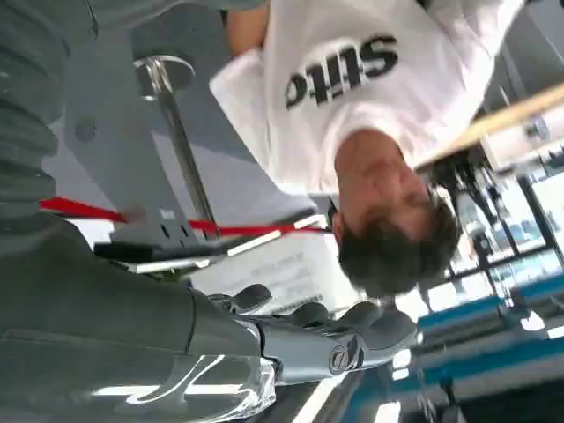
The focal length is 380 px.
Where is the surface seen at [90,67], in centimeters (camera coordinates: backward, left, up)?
(-132.1, 63.4, 48.0)

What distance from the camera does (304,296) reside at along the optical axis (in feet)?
24.166

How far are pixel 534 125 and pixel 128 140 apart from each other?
2.461 metres

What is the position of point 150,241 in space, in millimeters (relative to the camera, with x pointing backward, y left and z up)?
(-1171, 389, -88)

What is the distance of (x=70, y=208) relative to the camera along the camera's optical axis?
3.573ft

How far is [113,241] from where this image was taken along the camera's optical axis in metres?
1.201

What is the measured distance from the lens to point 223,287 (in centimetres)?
772.6

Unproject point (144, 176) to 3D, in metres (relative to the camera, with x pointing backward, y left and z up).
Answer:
(-1.270, 0.438, 0.112)

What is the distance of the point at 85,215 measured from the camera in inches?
43.89

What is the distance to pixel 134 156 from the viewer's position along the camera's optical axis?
1.276 meters

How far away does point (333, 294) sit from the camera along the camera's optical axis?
7.242 meters

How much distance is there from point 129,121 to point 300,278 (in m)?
6.376

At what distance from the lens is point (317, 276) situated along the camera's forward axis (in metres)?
7.367

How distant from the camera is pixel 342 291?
23.678 ft
